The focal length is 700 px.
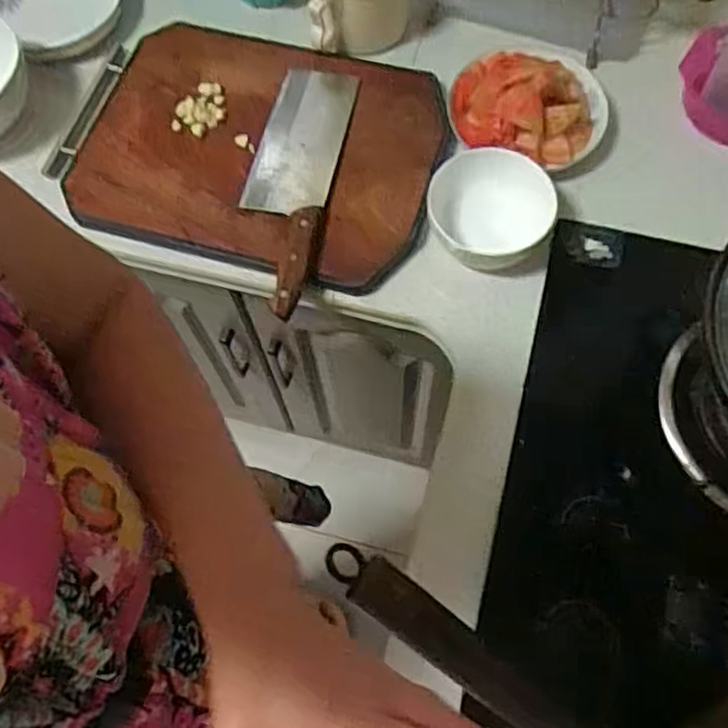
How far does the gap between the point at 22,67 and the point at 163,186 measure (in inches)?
8.50

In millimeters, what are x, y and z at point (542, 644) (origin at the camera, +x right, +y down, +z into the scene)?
(154, 241, 606)

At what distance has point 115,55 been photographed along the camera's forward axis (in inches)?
34.35

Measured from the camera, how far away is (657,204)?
75.9 cm

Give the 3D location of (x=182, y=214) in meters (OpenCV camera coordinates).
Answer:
(-0.199, -0.164, 0.770)

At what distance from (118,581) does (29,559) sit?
4.7 centimetres

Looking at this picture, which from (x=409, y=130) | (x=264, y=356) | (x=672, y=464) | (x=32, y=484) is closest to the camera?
(x=32, y=484)

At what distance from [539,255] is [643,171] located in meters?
0.189

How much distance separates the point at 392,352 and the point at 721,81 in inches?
18.71

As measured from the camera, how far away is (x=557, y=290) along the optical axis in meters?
0.756

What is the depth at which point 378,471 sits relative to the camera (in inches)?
58.31

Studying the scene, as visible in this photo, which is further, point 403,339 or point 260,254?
point 403,339

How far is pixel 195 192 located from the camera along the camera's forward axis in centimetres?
77.4

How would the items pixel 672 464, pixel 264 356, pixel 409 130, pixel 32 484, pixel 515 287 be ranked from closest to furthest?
pixel 32 484, pixel 672 464, pixel 515 287, pixel 409 130, pixel 264 356

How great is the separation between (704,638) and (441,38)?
0.697 m

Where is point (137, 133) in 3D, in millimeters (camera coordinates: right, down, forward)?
(-262, -266, 814)

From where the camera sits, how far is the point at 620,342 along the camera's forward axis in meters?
0.735

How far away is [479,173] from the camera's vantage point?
2.340 feet

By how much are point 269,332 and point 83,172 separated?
1.051 feet

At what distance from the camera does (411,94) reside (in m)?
0.823

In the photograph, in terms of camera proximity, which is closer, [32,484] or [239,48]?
[32,484]

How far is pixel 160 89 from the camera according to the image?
0.839m

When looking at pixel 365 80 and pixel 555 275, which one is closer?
pixel 555 275
